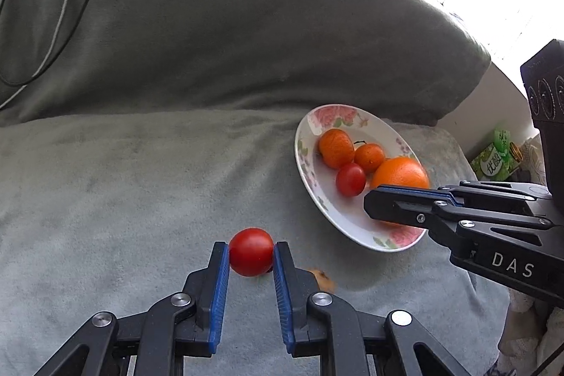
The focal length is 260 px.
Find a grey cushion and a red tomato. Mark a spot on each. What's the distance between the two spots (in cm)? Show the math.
Grey cushion: at (213, 27), depth ≈ 22.1 cm
Red tomato: at (251, 251), depth ≈ 12.1 cm
Difference in the image plane ≈ 18.7 cm
Depth difference = 22.1 − 12.1 = 10.0 cm
Total distance = √(difference in the image plane² + depth difference²) = √(18.7² + 10.0²) = 21.2 cm
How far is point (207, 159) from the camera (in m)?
0.242
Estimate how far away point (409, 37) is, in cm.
25.1
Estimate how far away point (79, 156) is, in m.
0.208
